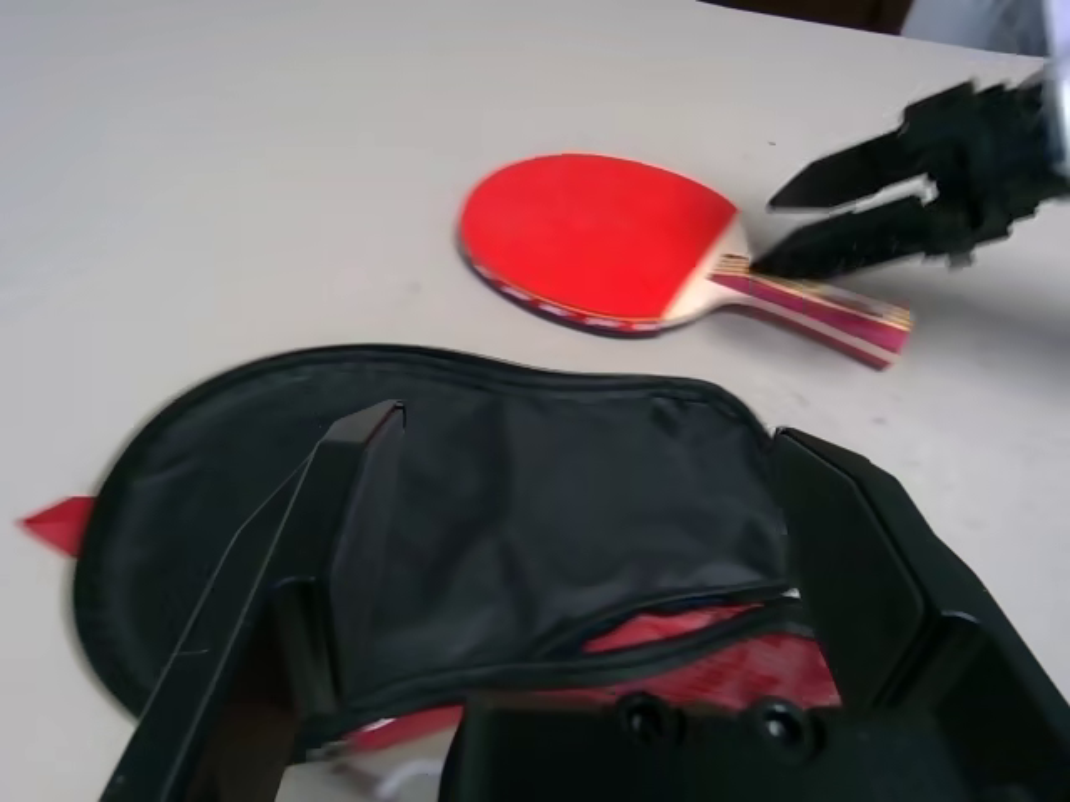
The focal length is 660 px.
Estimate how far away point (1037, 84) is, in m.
0.25
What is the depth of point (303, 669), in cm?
8.3
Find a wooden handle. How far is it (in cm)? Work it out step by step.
Pixel: (863, 326)
Edge pixels: (724, 267), (904, 344)
Span in pixels = sqrt((904 - 724)**2 + (344 - 267)**2) = 196 px
Actual span ~ 9.6 cm
Depth = focal length * actual span / span in pixels = 660 * 9.6 / 196 = 32.3 cm
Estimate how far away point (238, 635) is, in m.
0.07
